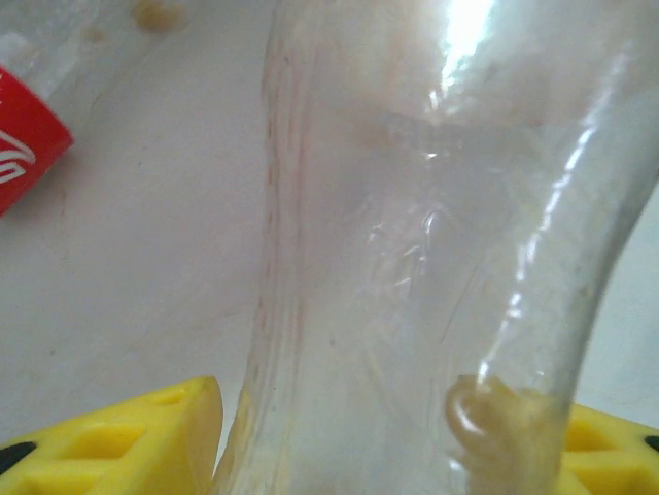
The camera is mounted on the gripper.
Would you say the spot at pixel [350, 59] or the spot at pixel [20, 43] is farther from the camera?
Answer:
Of the spot at pixel [350, 59] and the spot at pixel [20, 43], the more remote from the camera is the spot at pixel [350, 59].
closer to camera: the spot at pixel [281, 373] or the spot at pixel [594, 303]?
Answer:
Between the spot at pixel [281, 373] and the spot at pixel [594, 303], the one closer to the camera is the spot at pixel [281, 373].
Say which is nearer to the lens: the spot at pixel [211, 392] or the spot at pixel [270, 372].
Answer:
Depth-wise, of the spot at pixel [211, 392] and the spot at pixel [270, 372], the nearer is the spot at pixel [211, 392].
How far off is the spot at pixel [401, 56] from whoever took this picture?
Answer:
The spot at pixel [401, 56] appears at a camera distance of 27.6 cm.
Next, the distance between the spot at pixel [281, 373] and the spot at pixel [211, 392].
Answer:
Taking depth into account, the spot at pixel [281, 373] and the spot at pixel [211, 392] are 10.8 cm apart.
